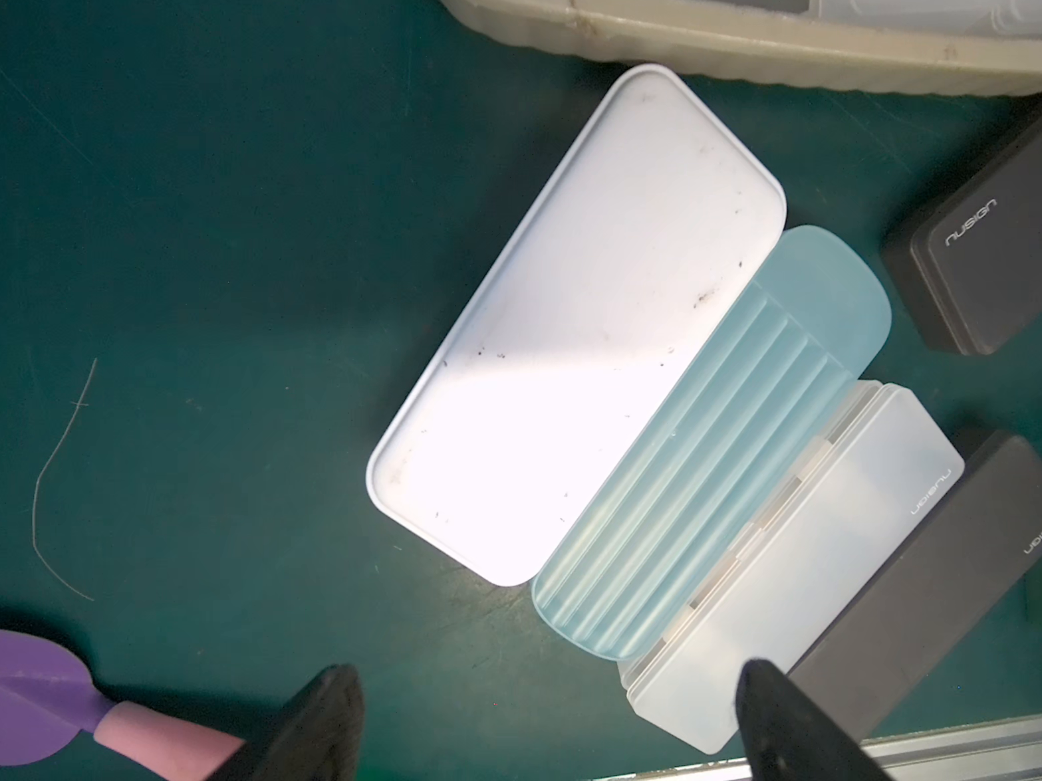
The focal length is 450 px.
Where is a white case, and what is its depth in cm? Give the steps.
Pixel: (882, 463)
Opposite edges: (658, 725), (925, 410)
Span in pixels = sqrt((925 - 658)^2 + (725 - 410)^2) = 413 px
Actual span: about 20.2 cm
Distance from the camera = focal length * actual span / span in pixels = 450 * 20.2 / 413 = 22.0 cm
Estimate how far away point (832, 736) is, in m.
0.068
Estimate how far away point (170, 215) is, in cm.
17.9
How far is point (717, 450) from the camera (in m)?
0.216
